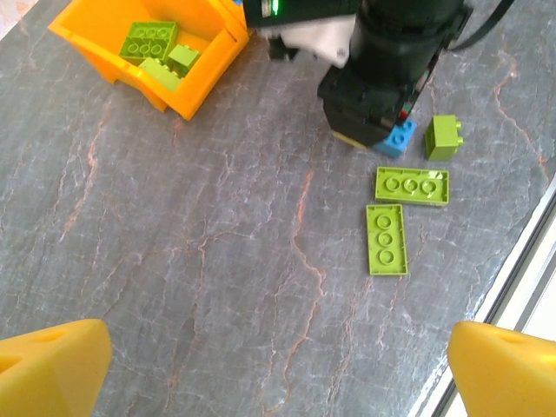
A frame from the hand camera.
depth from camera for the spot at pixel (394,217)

Somewhere near 31.5 centimetres.

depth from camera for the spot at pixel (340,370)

Somewhere near 29.1 centimetres.

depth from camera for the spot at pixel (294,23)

Somewhere near 17.8 centimetres.

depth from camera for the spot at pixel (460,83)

Somewhere near 35.1 centimetres.

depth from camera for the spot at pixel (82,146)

Somewhere near 41.4 centimetres.

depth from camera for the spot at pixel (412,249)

Somewhere near 31.1 centimetres.

